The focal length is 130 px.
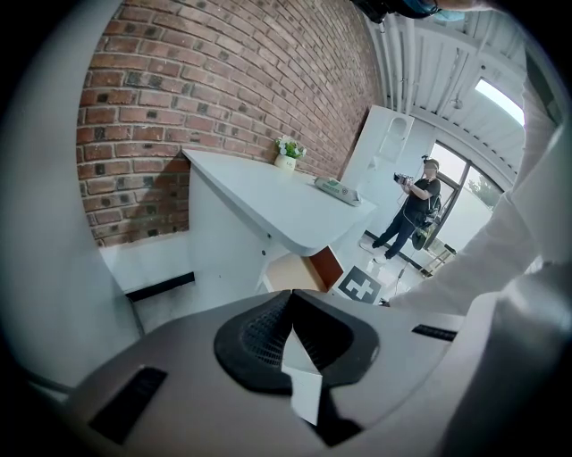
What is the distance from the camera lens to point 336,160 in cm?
141.0

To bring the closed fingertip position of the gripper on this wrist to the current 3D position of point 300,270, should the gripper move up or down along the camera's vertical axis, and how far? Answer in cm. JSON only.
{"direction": "down", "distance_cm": 9.8}

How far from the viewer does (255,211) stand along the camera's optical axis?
6.18 inches

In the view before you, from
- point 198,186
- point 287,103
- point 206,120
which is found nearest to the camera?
point 198,186

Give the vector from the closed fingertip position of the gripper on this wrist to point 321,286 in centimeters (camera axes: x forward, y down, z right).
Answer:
(35.2, 16.7, 11.5)

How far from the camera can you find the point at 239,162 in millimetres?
470

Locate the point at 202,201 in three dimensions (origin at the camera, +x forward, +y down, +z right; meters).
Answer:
(0.337, -0.072, -0.238)

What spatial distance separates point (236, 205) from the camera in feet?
0.70

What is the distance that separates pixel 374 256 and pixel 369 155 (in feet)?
4.85

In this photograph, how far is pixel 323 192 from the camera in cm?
48.0

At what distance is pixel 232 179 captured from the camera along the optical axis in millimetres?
237

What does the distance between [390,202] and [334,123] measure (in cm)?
213.2

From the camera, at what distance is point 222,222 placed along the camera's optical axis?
269 millimetres

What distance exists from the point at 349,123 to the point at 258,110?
1.16 m

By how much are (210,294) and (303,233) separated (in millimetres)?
580

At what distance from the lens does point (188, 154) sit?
1.116 ft

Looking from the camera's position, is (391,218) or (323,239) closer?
(323,239)

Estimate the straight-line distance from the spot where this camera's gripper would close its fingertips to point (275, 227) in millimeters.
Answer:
64

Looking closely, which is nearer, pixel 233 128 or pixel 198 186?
pixel 198 186

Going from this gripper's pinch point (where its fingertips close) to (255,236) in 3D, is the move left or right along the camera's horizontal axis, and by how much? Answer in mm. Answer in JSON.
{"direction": "left", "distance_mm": 58}

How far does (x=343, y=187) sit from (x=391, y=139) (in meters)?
1.58

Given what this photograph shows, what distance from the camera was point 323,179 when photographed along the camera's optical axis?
1.575 ft

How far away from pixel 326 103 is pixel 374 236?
2641 millimetres

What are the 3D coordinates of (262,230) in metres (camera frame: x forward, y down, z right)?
(0.188, 0.005, -0.036)

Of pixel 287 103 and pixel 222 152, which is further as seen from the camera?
pixel 287 103

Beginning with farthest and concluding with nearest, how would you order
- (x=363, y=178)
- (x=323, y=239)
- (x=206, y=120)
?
(x=363, y=178) → (x=206, y=120) → (x=323, y=239)

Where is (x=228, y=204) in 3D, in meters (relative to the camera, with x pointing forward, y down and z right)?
(0.233, -0.041, -0.108)
